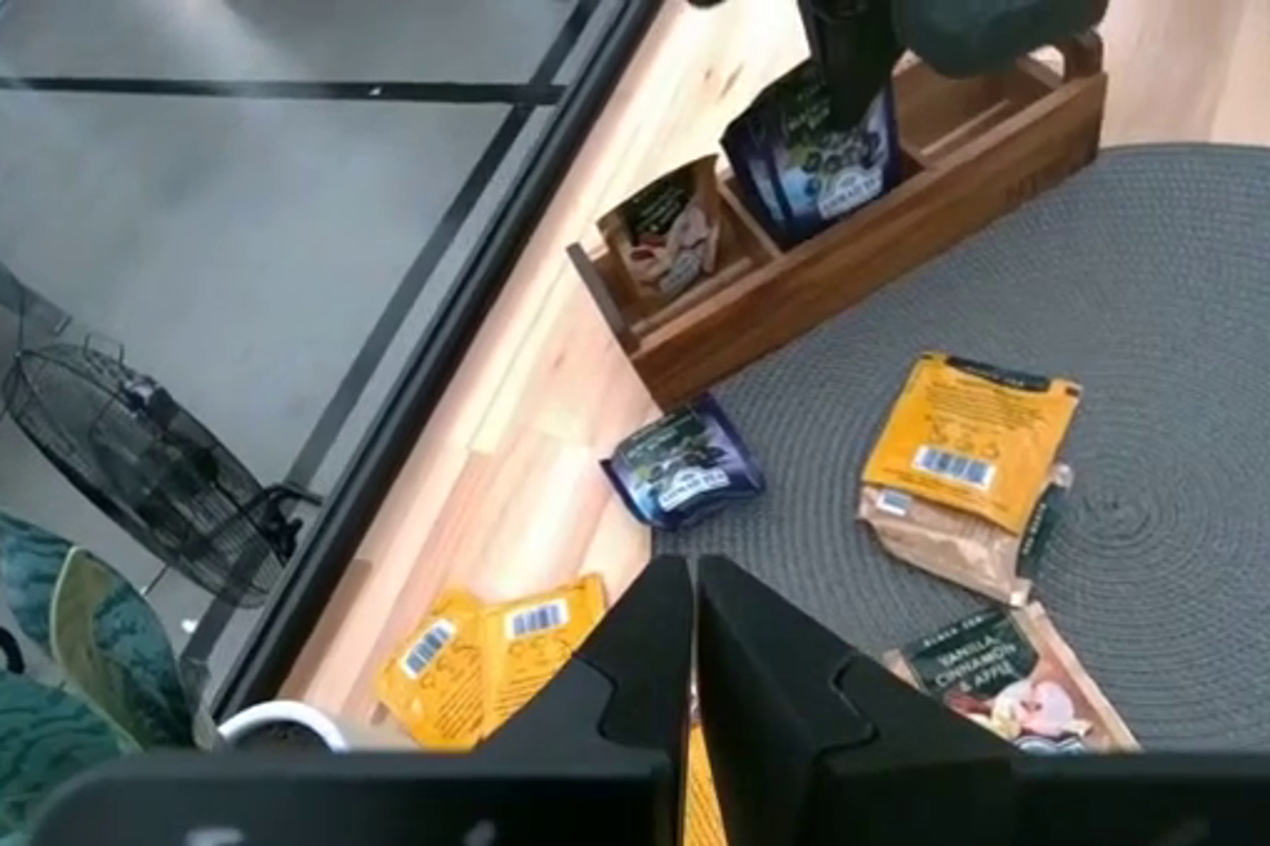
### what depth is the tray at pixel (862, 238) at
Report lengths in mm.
363 mm.

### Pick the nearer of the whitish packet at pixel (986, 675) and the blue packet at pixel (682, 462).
The whitish packet.

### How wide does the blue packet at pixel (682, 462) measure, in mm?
63 mm.

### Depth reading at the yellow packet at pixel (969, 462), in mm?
327 mm.

